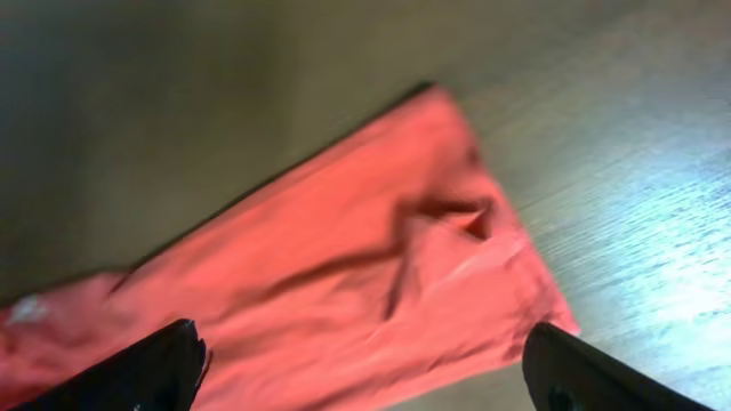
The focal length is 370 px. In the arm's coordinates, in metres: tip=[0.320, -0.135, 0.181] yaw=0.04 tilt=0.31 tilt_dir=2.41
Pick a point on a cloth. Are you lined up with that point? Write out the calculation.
Cloth: at (363, 290)
Spot straight below the gripper: (419, 199)
Error right in the image ≈ -0.042 m
Error up in the image ≈ -0.077 m
Image right, in the arm's axes = (cos(yaw), sin(yaw)) = (cos(0.04), sin(0.04)) = (0.999, 0.040)
Image up, in the arm's axes = (-sin(yaw), cos(yaw)) = (-0.040, 0.999)
Move = error right × image right + error up × image up = -0.042 × (0.999, 0.040) + (-0.077) × (-0.040, 0.999) = (-0.039, -0.079) m
Target = tip + move = (0.320, -0.135) + (-0.039, -0.079) = (0.281, -0.214) m
Length of the move = √((-0.039)² + (-0.079)²) = 0.088 m
Lined up (within 0.02 m)? 0.088 ≥ 0.02, so no
